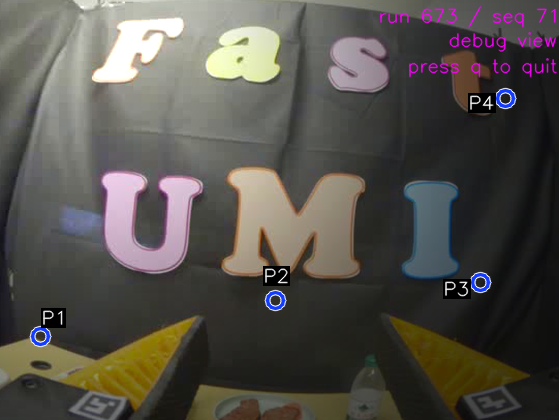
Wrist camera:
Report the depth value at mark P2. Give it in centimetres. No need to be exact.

Roughly 85 cm.

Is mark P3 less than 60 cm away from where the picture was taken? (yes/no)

No.

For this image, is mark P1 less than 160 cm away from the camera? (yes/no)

Yes.

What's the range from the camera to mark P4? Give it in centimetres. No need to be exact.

Roughly 91 cm.

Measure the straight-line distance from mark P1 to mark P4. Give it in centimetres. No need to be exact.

Roughly 178 cm.

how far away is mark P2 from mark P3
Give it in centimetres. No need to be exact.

Roughly 56 cm.

